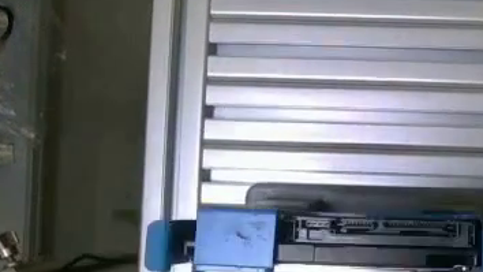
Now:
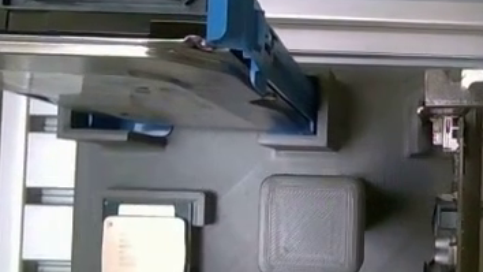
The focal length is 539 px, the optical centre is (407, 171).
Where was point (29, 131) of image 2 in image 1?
hidden
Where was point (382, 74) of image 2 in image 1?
out of view
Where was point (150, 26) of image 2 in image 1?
[426, 258]
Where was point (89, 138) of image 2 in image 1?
hidden
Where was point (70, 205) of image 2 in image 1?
out of view
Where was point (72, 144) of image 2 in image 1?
hidden
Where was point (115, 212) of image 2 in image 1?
out of view
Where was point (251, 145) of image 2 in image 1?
hidden
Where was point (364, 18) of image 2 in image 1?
out of view
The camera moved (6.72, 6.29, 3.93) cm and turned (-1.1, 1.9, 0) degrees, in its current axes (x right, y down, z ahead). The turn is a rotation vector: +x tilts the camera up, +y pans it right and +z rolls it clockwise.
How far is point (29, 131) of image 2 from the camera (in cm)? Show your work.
Match in image 1: hidden, so can't triangulate
Depth by eye ≈ 29.5 cm
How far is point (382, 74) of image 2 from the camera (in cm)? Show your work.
Match in image 1: out of view, so can't triangulate
Depth by eye ≈ 29.3 cm
